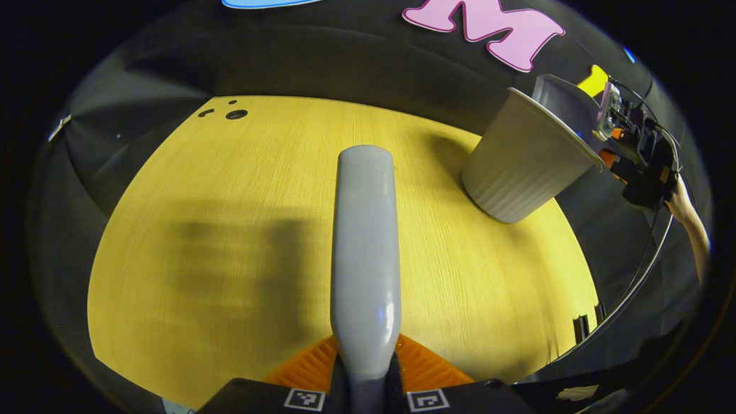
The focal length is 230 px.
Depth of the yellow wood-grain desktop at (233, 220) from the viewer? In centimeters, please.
26.8cm
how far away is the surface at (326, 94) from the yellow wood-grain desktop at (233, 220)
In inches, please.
18.4in
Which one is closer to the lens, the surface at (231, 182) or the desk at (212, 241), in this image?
the desk at (212, 241)
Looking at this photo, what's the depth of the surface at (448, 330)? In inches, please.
9.3in
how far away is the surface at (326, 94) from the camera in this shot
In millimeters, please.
547mm
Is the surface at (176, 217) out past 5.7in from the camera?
yes
